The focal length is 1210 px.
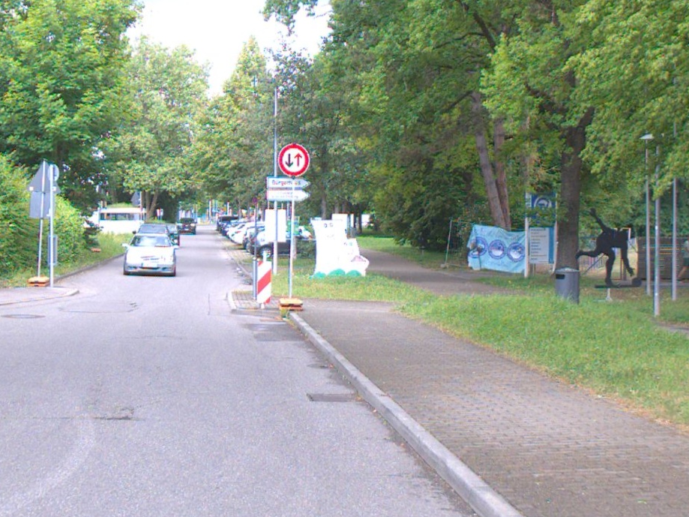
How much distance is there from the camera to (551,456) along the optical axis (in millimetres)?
8034

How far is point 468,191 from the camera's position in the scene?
56.7m

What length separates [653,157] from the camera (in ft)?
89.2

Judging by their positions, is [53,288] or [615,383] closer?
[615,383]

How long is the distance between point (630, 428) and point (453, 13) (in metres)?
28.3

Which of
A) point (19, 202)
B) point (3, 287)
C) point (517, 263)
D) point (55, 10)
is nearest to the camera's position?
point (3, 287)

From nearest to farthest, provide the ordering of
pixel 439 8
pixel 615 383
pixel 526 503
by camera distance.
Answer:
pixel 526 503 → pixel 615 383 → pixel 439 8

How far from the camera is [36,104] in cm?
4354

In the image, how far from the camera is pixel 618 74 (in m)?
27.5

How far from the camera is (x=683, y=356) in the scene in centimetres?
1242

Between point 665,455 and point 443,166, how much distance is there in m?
45.6

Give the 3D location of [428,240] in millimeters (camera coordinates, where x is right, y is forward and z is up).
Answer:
(4609, 67596, 946)

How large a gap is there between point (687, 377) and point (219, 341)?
7.78 meters

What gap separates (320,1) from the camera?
3990 centimetres

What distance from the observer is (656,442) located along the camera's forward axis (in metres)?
8.49

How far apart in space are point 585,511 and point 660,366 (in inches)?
210

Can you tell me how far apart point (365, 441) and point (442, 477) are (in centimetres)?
143

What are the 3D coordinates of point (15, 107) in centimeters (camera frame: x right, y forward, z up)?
(-1188, 4294, 520)

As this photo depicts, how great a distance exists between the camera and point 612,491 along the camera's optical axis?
689 centimetres

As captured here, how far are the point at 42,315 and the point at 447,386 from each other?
11.5 m

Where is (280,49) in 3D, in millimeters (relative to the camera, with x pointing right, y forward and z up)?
(-2168, 41102, 6792)

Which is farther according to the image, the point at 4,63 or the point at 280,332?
the point at 4,63
